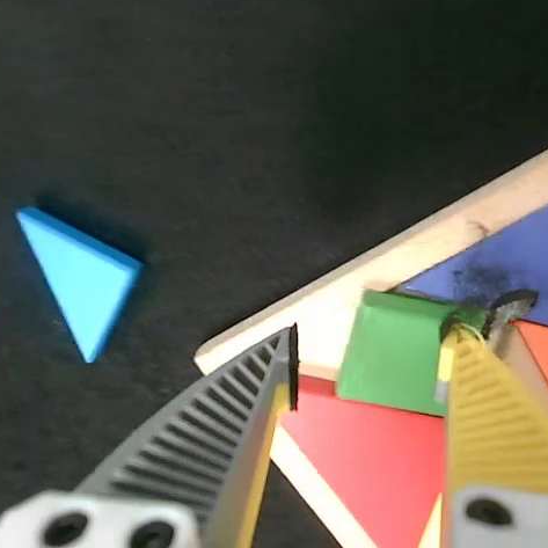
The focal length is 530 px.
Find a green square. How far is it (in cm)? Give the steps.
Location: (387, 355)
Edges: (400, 409), (421, 297)
Apparent span = sqrt((421 - 400)^2 + (409 - 297)^2) = 114 px
Actual span ≈ 3.4 cm
Depth = focal length * actual span / apparent span = 530 * 3.4 / 114 = 15.8 cm
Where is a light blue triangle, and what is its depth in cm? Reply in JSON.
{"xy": [79, 277], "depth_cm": 14.1}
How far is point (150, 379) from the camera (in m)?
0.164
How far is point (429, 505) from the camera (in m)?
0.167
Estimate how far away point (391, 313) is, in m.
0.141
